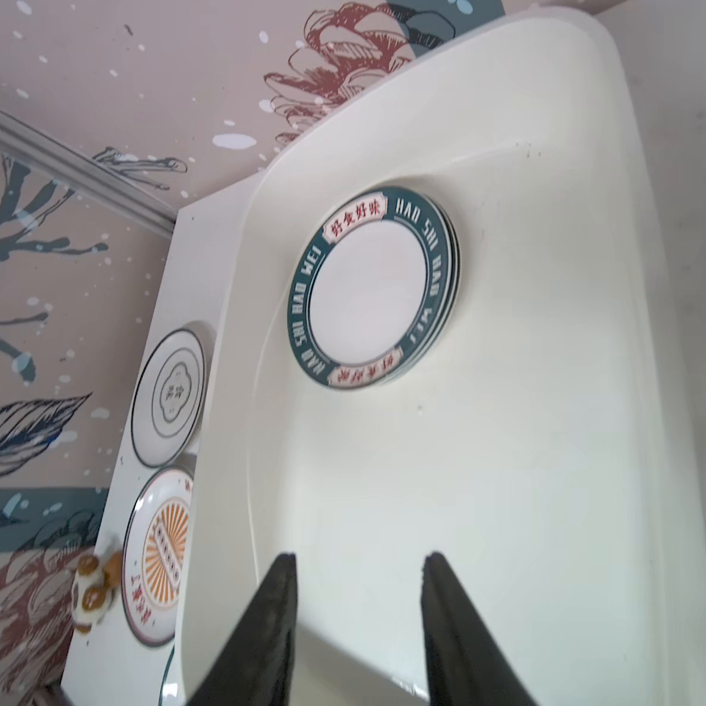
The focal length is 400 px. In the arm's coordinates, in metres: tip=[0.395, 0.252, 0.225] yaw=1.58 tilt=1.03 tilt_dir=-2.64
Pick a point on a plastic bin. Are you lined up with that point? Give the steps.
Plastic bin: pixel (500, 456)
Spot straight below the gripper: (561, 538)
Offset right in the image ≈ -0.030 m
Offset up in the image ≈ 0.047 m
Image right, in the arm's axes = (cos(yaw), sin(yaw)) = (cos(1.58), sin(1.58)) = (-0.009, 1.000)
Image up, in the arm's axes = (-sin(yaw), cos(yaw)) = (-1.000, -0.009)
Move = offset right × image right + offset up × image up = -0.030 × (-0.009, 1.000) + 0.047 × (-1.000, -0.009) = (-0.047, -0.030) m
Target = tip + move = (0.395, 0.252) + (-0.047, -0.030) = (0.348, 0.222) m
Length of the move = √((-0.047)² + (-0.030)²) = 0.056 m
Lined up (within 0.02 m)? 0.056 ≥ 0.02, so no
